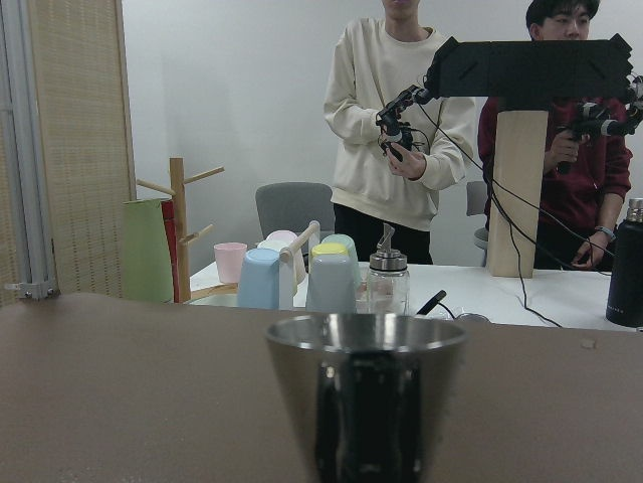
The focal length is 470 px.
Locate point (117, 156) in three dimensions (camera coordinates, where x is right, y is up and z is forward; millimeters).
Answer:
(-729, 312, 1661)

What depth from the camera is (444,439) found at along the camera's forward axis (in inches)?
13.59

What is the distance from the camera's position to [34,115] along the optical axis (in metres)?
0.597

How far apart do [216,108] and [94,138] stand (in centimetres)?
97.4

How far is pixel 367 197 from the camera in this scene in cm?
161.3

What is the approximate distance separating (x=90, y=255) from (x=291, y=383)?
4.981 ft

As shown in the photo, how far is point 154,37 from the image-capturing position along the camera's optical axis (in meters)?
2.384

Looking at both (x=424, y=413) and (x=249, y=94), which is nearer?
(x=424, y=413)

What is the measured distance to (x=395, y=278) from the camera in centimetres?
63.2

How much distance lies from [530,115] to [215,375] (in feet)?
3.121

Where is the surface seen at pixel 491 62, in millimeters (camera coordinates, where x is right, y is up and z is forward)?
(383, 409, 1054)

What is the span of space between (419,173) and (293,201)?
921mm

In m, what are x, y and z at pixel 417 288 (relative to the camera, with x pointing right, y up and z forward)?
(0.215, -0.099, 1.054)

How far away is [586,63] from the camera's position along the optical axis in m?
1.025

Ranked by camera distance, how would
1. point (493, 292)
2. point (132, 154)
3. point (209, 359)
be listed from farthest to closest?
1. point (132, 154)
2. point (493, 292)
3. point (209, 359)

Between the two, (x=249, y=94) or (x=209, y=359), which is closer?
(x=209, y=359)

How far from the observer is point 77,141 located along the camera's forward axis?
4.857ft

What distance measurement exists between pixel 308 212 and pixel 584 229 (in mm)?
1198

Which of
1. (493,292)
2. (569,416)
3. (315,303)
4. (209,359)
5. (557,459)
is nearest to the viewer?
(557,459)

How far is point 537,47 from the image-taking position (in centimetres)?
103.2

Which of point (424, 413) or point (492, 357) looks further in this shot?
point (492, 357)

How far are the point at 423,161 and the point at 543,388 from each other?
1.035 metres

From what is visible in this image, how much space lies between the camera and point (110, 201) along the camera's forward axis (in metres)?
1.642
